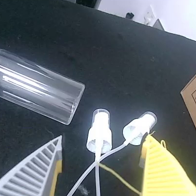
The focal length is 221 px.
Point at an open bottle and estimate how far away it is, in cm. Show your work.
Position in the image: (28, 86)
Edges: (9, 101), (27, 59)
Size in pixels = √((27 − 9)² + (101 − 59)²) = 46 px
Physical size ≈ 4.5 cm
Distance from the camera = focal length × physical size ÷ size in pixels = 221 × 4.5 ÷ 46 = 21.6 cm
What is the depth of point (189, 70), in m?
0.379
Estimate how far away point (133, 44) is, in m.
0.374
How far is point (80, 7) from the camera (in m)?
0.398
